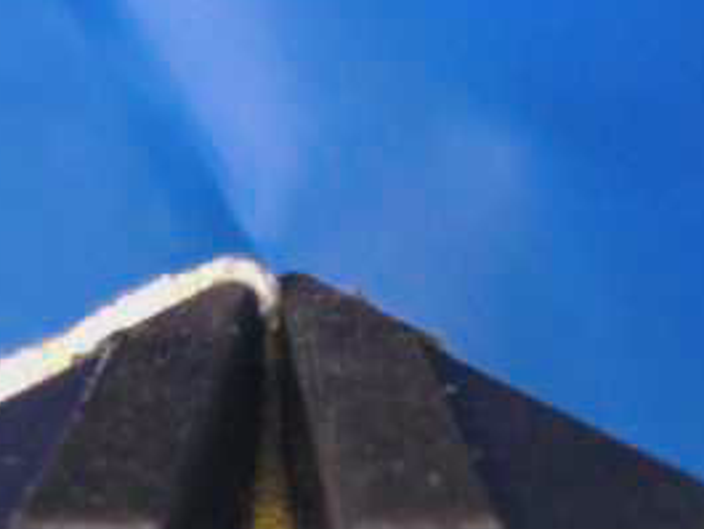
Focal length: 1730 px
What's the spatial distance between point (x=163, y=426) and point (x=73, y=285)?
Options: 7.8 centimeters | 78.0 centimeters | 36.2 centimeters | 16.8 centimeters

16.8 centimeters

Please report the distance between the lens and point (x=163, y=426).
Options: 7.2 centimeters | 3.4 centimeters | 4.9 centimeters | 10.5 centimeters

10.5 centimeters

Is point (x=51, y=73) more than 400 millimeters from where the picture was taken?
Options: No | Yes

No

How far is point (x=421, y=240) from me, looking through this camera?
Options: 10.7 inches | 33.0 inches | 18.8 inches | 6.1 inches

10.7 inches

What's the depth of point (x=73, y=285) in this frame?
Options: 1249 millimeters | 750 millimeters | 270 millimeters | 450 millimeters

270 millimeters

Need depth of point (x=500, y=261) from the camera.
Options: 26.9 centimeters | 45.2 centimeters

26.9 centimeters

